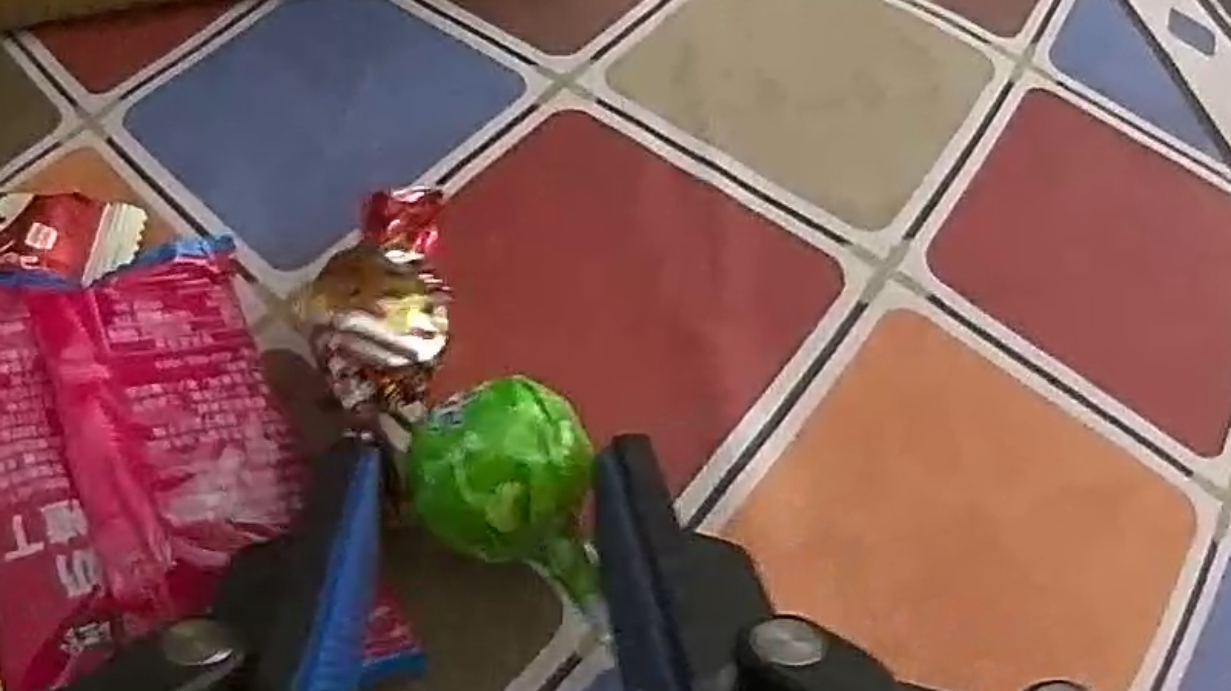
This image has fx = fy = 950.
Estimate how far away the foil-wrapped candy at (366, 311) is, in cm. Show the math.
True size ≈ 2.2 cm
Opposite edges: (301, 311), (447, 311)
Apparent size = 447 − 301 = 146 px
Distance from the camera = focal length × true size ÷ apparent size = 950 × 2.2 ÷ 146 = 14.3 cm
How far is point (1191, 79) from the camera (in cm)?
18.1
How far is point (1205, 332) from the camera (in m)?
0.138
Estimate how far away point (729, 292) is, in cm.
15.6
